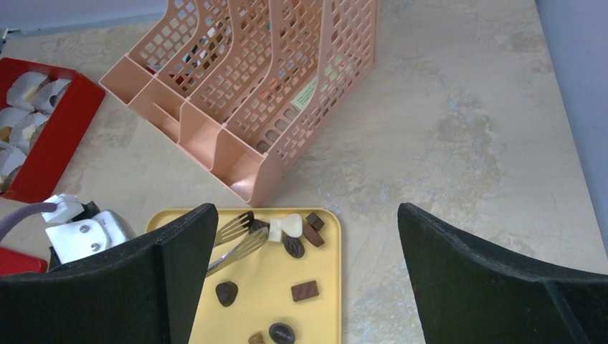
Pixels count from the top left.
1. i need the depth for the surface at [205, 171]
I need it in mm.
Its depth is about 516 mm.
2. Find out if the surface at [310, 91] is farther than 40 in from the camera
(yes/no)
No
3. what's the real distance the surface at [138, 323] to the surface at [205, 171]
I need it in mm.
Just about 456 mm.
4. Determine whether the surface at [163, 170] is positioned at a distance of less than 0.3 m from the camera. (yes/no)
No
